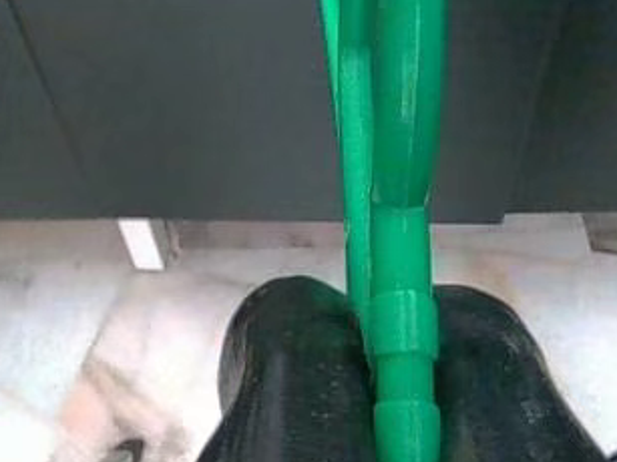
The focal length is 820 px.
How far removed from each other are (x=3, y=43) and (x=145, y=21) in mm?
107

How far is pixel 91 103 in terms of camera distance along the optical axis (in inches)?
25.00

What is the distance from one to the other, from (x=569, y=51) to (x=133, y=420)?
576mm

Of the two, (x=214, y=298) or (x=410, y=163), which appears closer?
(x=410, y=163)

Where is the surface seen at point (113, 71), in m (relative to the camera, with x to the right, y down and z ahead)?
(-0.144, -0.117, 0.606)

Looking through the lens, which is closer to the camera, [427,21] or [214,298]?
[427,21]

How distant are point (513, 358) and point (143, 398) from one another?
33.55 inches

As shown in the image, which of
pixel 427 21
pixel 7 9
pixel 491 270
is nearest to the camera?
pixel 427 21

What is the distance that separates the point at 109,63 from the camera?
0.598 m

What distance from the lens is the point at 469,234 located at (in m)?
0.983

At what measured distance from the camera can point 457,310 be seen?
0.079m

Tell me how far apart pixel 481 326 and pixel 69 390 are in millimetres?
876

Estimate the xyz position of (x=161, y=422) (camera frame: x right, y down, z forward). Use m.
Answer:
(-0.158, 0.207, 0.867)

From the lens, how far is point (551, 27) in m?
0.553

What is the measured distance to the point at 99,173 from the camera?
70.7 centimetres

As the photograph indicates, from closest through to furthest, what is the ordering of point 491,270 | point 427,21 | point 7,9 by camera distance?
point 427,21
point 7,9
point 491,270

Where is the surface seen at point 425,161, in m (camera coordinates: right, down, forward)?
(0.011, -0.007, 0.080)

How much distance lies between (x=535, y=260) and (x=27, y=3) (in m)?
0.637

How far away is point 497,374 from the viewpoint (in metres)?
0.069

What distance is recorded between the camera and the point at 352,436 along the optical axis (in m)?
0.063

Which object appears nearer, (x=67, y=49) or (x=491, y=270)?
(x=67, y=49)

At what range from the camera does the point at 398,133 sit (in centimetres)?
8.0
